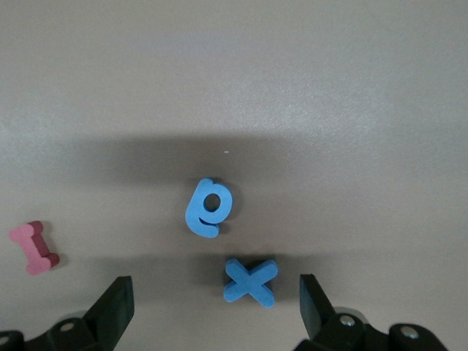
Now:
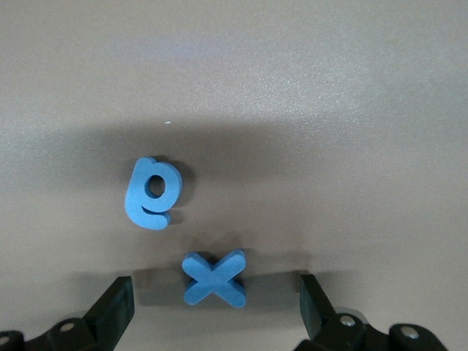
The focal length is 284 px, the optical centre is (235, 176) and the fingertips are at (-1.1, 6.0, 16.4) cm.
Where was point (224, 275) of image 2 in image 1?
[259, 279]
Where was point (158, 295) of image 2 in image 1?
[202, 289]
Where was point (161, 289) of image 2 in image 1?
[205, 285]
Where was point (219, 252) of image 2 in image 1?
[256, 260]
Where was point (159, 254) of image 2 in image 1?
[207, 257]
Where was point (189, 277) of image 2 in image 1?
[230, 278]
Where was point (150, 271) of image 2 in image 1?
[198, 269]
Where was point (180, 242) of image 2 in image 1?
[225, 248]
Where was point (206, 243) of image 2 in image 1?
[246, 251]
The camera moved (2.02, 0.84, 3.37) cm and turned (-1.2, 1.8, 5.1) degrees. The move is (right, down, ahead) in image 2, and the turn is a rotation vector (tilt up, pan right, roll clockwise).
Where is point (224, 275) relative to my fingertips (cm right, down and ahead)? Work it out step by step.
Match in image 1: (259, 279)
Lens distortion: small
Corrected for the turn = (259, 279) rotated by (1.2, -1.8, -5.1) degrees = (259, 270)
Parallax in x = 259 - 224 = 35 px
Pixels from centre = 259 - 235 = 24 px
Depth = (focal length * move right - pixels from centre * move ahead) / parallax = (284 * 2.02 - 24 * 3.37) / 35 = (573.68 - 80.88) / 35 = 492.8 / 35 = 14.1 cm
Right of the camera = (x - centre x) * depth / focal length = (224 - 235) * 14.1 / 284 = -0.5 cm
Down from the camera = (y - centre y) * depth / focal length = (275 - 176) * 14.1 / 284 = 4.9 cm
From the fingertips = (right, down, depth) - fingertips = (-0.5, 4.9, 14.1) - (-1.1, 6.0, 16.4) = (0.6, -1.1, -2.3) cm
If I closed now, would that point be between the fingertips? maybe
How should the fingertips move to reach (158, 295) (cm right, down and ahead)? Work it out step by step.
Match in image 1: (202, 289)
Lens distortion: small
Corrected for the turn = (202, 289) rotated by (1.2, -1.8, -5.1) degrees = (203, 285)
Parallax in x = 203 - 158 = 45 px
Pixels from centre = 203 - 235 = -32 px
Depth = (focal length * move right - pixels from centre * move ahead) / parallax = (284 * 2.02 - (-32) * 3.37) / 45 = (573.68 - (-107.84)) / 45 = 681.52 / 45 = 15.1 cm
Right of the camera = (x - centre x) * depth / focal length = (158 - 235) * 15.1 / 284 = -4.1 cm
Down from the camera = (y - centre y) * depth / focal length = (295 - 176) * 15.1 / 284 = 6.3 cm
From the fingertips = (right, down, depth) - fingertips = (-4.1, 6.3, 15.1) - (-1.1, 6.0, 16.4) = (-3.0, 0.3, -1.3) cm
If I closed now, would that point be between the fingertips? maybe
